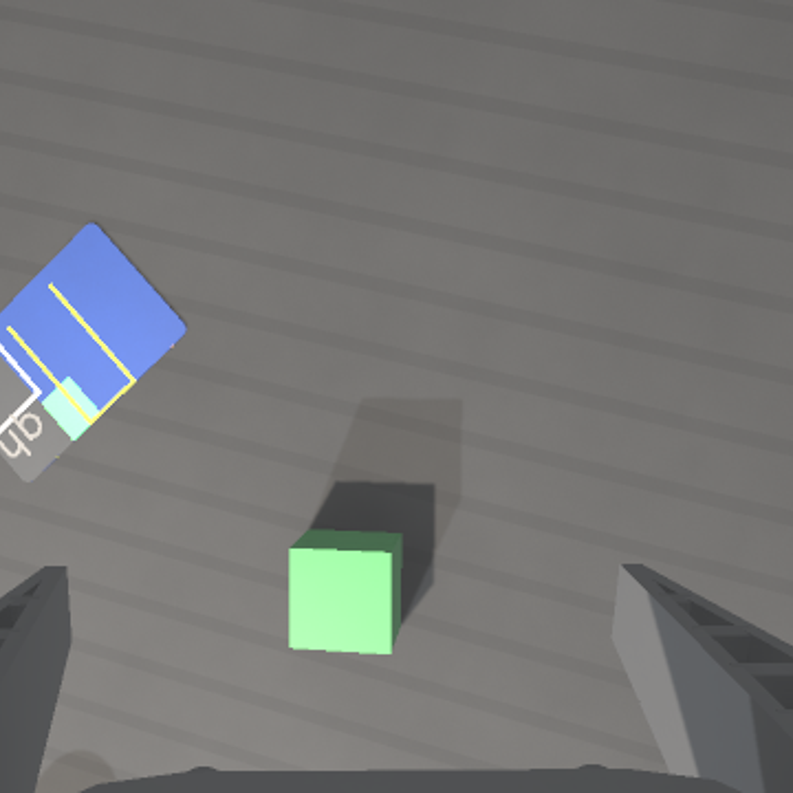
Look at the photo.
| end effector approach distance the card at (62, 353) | 23.6 centimetres. |
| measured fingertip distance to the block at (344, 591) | 18.6 centimetres. |
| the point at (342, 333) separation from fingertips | 21.8 centimetres. |
